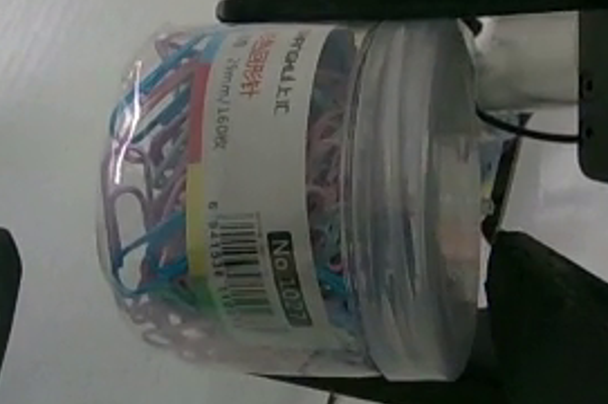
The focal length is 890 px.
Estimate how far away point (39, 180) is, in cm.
32.0
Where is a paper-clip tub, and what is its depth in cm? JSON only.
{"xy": [265, 196], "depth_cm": 12.2}
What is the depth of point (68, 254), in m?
0.329
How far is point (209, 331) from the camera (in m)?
0.133
